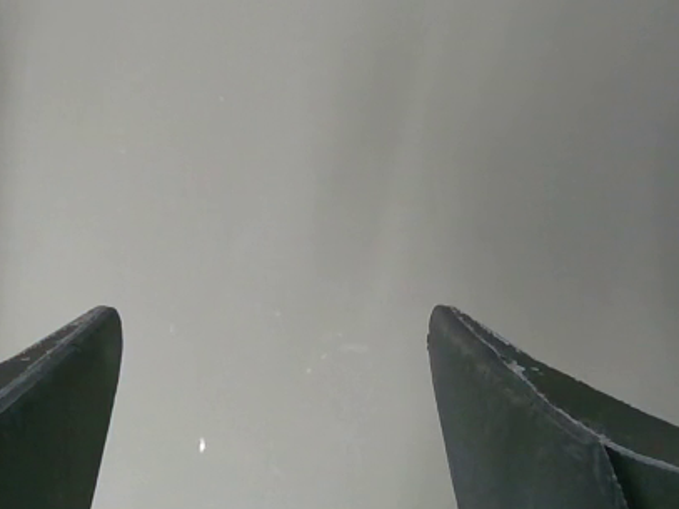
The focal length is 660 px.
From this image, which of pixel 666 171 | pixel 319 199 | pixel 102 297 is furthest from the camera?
pixel 102 297

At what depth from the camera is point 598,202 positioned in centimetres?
21.5

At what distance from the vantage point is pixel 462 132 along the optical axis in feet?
0.780

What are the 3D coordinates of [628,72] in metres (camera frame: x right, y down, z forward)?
(0.090, -0.057, 0.208)

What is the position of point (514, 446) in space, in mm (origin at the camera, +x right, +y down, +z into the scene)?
(26, 28, 100)

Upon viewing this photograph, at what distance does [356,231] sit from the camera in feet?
0.866

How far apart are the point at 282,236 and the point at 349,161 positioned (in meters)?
0.046

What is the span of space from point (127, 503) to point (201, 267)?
0.142m

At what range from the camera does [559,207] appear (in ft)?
0.726

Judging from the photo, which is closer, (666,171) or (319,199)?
(666,171)

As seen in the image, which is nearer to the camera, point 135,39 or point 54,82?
point 135,39

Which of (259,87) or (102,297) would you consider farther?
(102,297)

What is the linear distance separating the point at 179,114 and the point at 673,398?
238mm

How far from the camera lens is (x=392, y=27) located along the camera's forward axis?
9.85 inches

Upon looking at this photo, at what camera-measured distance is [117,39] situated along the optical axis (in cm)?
33.7

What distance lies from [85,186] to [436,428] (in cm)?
23.3

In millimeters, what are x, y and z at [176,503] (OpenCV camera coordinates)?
(-83, 126, 329)

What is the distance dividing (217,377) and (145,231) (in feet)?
0.280

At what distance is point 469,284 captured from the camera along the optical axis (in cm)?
23.9

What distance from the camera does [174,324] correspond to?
323mm

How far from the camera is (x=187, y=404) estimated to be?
1.055ft

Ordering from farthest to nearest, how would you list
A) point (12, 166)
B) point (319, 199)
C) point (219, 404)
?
point (12, 166) → point (219, 404) → point (319, 199)

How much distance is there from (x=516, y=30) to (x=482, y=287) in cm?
9.0
